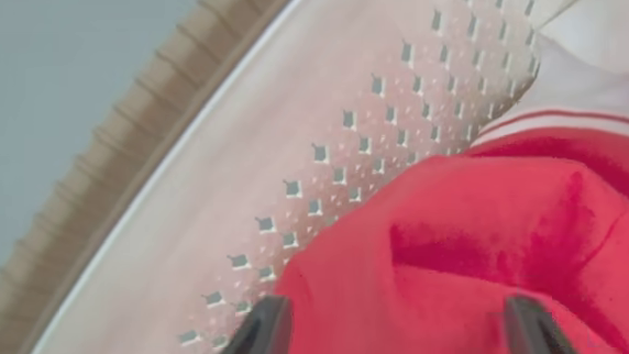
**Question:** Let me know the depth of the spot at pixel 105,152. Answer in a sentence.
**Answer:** Looking through the camera, the spot at pixel 105,152 is about 11.0 cm away.

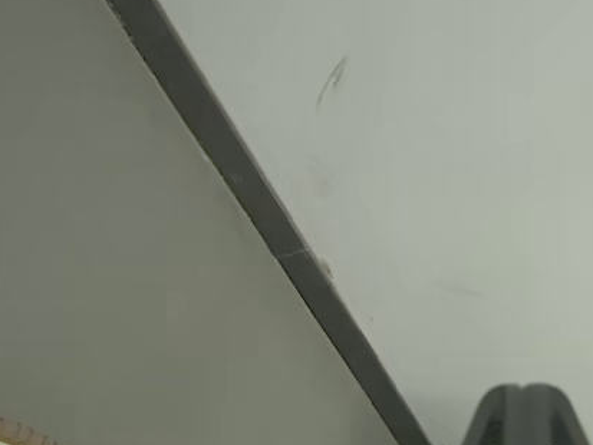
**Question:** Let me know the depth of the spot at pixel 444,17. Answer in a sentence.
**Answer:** Looking through the camera, the spot at pixel 444,17 is about 47.6 cm away.

